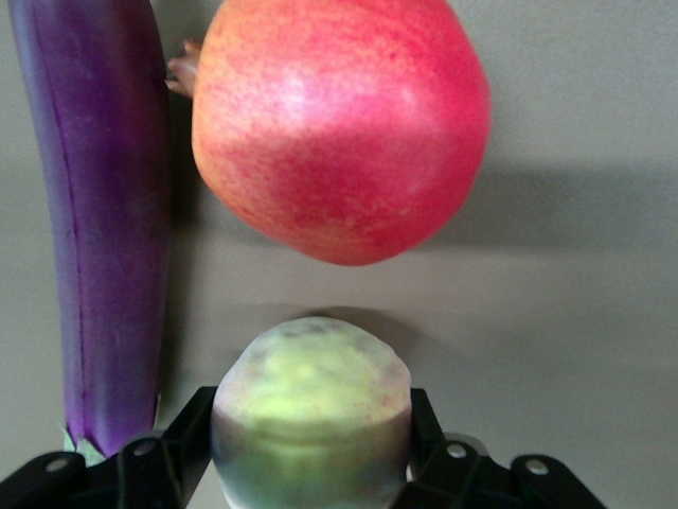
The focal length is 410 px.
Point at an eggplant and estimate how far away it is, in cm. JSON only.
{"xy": [90, 53], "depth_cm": 11.0}
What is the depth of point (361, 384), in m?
0.123
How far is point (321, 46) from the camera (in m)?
0.079
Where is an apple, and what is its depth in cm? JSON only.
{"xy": [311, 410], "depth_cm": 11.6}
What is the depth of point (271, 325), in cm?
17.7
